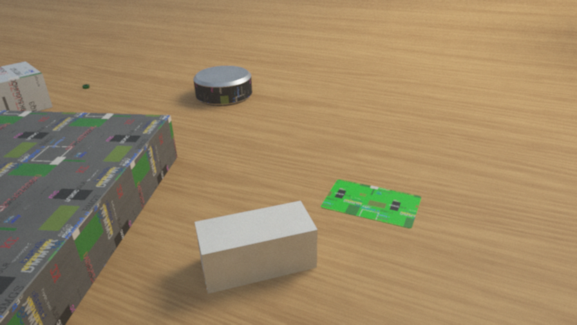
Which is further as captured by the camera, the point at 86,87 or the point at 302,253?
the point at 86,87

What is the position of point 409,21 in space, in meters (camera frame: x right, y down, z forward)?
(0.288, -0.334, 1.060)

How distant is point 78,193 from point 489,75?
2.108 ft

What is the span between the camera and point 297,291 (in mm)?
333

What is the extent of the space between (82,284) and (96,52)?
0.684m

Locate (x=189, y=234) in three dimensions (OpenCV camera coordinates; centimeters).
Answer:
(-8.8, 6.3, 39.4)

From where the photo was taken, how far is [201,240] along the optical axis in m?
0.327

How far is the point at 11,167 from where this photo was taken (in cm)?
39.5

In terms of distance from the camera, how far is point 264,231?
335 millimetres

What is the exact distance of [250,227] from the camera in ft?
1.114

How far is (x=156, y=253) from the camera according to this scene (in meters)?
0.373

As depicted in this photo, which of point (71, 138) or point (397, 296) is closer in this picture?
point (397, 296)

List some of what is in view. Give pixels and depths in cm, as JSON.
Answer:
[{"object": "can", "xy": [223, 86], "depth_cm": 62.3}, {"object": "block", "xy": [256, 246], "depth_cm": 32.5}, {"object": "card", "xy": [373, 203], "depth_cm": 42.6}]

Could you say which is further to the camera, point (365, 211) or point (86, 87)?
point (86, 87)

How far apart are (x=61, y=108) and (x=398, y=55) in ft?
1.900

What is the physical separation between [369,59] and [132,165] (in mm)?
538

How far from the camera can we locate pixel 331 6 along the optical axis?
1237mm

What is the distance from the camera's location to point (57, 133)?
45.3 cm
